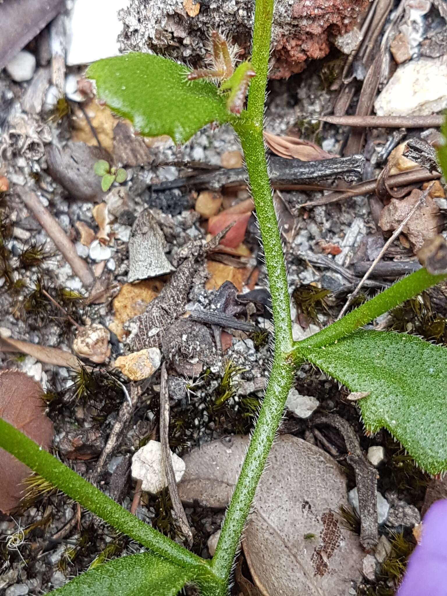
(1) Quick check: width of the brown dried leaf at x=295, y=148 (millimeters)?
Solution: 4 mm.
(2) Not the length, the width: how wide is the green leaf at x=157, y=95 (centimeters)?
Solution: 1.0 cm.
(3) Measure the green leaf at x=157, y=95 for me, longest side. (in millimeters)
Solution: 20 mm.
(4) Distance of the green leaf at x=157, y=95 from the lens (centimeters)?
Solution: 10.3 cm.
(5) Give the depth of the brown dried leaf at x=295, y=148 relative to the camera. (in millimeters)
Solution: 133 mm.
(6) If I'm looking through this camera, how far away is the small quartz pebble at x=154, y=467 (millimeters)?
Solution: 122 mm.
